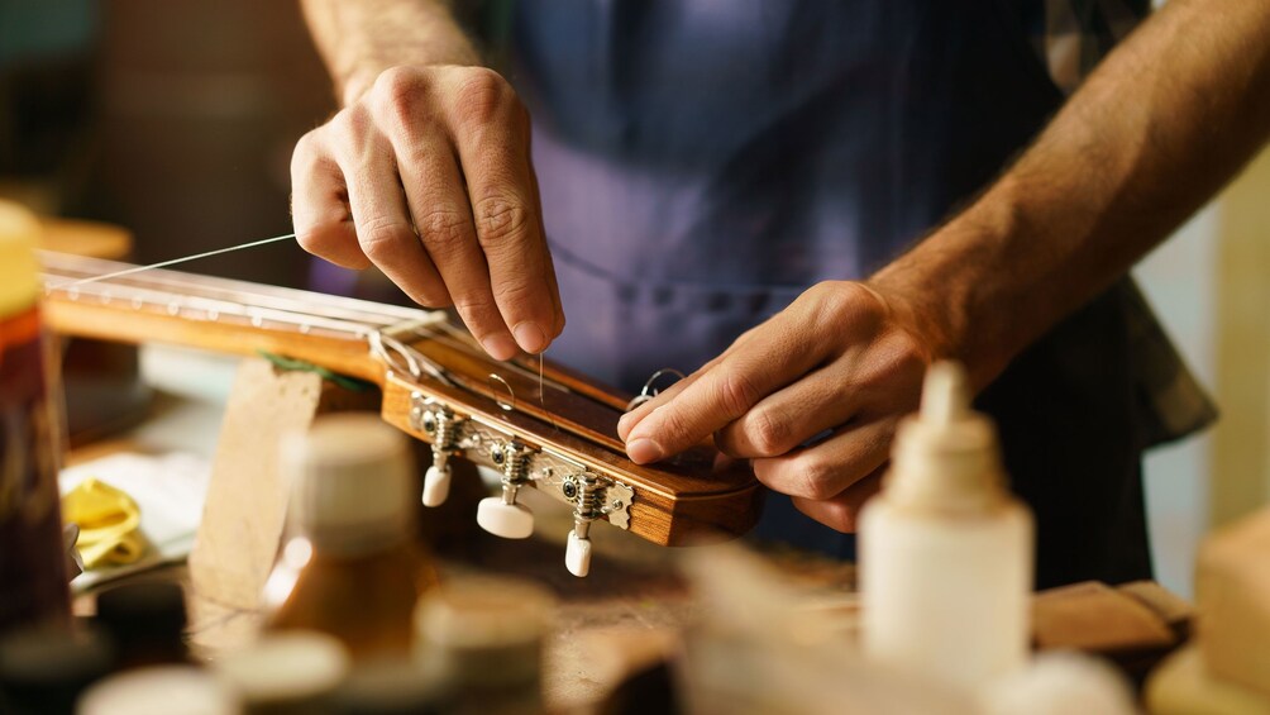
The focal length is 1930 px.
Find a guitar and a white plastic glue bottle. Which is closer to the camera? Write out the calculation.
Guitar: at (428, 395), depth: about 112.3 cm
White plastic glue bottle: at (946, 548), depth: about 67.3 cm
Compare the depths: 67.3 < 112.3
Answer: white plastic glue bottle
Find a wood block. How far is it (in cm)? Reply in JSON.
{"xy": [256, 477], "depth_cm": 118.2}
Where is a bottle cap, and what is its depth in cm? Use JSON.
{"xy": [946, 451], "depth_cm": 67.2}
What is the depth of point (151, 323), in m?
1.39
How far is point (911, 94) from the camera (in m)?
1.34
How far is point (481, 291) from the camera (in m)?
1.06
